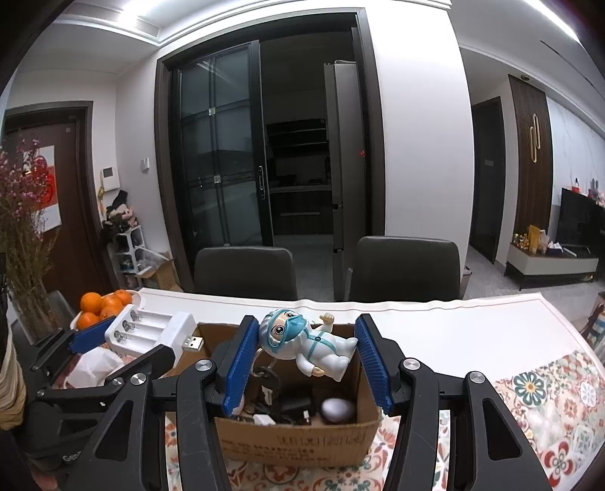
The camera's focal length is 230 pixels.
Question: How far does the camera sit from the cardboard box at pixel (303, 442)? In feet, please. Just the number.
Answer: 0.6

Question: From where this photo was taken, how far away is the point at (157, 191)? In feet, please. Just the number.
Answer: 4.7

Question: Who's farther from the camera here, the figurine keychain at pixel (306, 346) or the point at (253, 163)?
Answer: point at (253, 163)

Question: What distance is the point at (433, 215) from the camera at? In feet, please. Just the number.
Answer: 4.0

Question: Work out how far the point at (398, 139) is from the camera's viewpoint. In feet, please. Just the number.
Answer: 3.6

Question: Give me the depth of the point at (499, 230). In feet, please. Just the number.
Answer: 6.7

